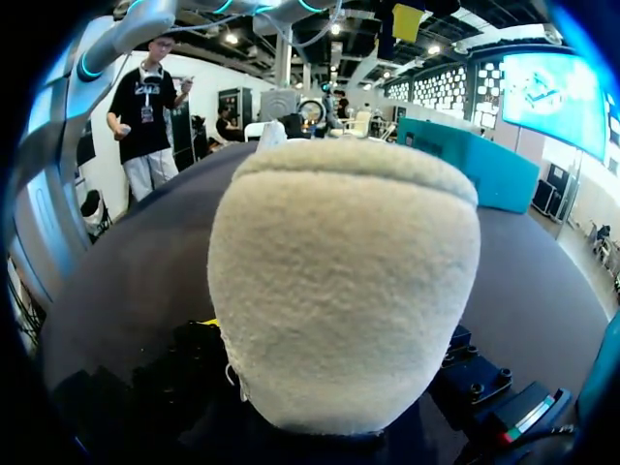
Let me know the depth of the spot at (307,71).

4.782 meters from the camera.

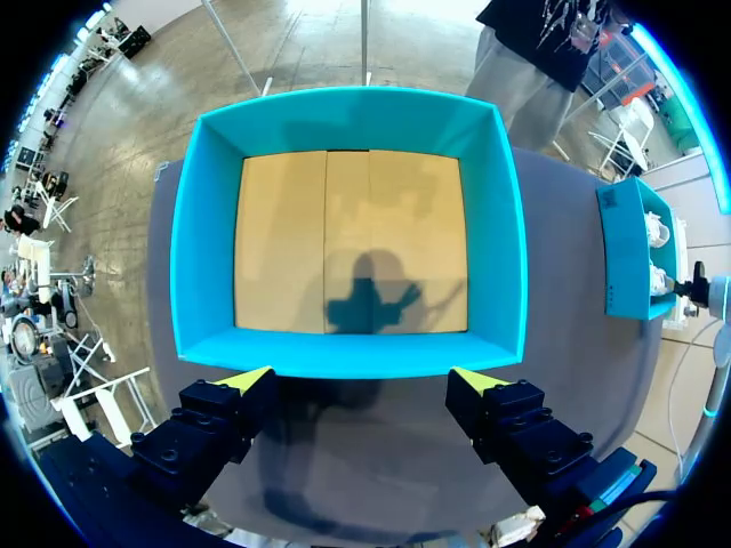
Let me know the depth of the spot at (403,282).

0.340 meters from the camera.

